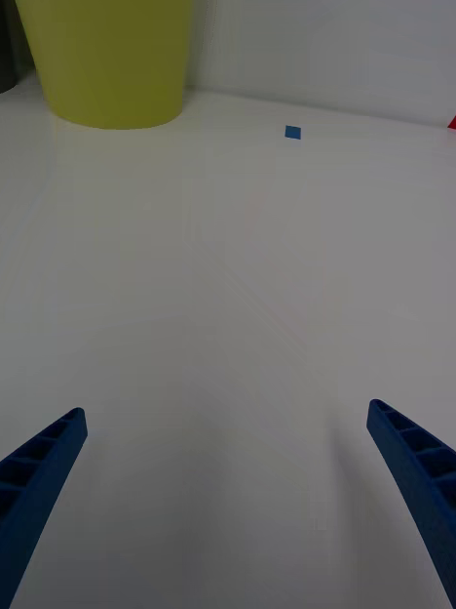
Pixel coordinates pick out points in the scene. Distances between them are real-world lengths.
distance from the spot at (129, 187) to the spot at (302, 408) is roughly 237 millimeters
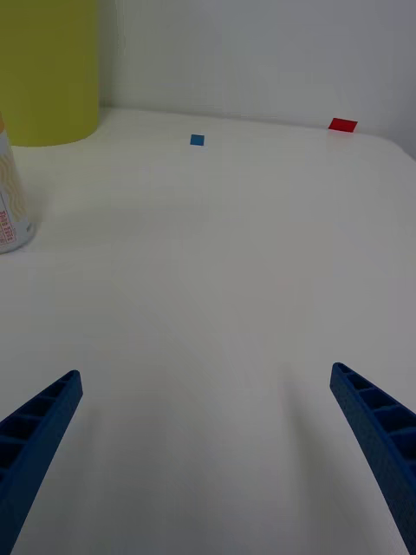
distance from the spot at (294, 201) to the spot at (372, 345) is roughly 196 millimeters
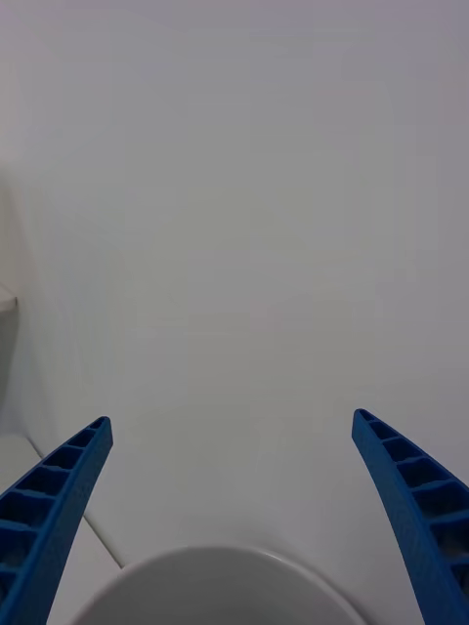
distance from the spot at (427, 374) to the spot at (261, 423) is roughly 134 millimeters
